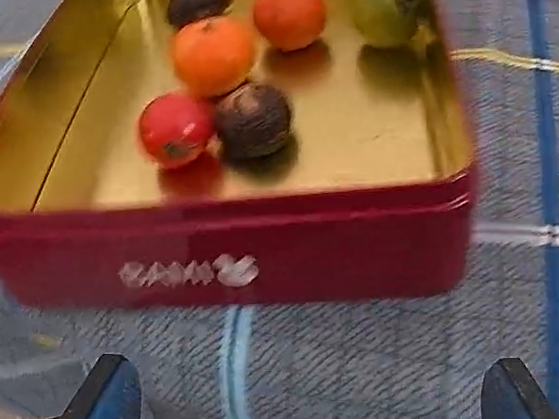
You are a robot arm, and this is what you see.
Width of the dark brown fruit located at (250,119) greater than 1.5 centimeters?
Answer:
Yes
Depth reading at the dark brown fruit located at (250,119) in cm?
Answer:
22.6 centimeters
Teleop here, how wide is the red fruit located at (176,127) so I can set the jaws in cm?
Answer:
3.0 centimeters
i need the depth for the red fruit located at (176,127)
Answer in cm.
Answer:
22.2 centimeters
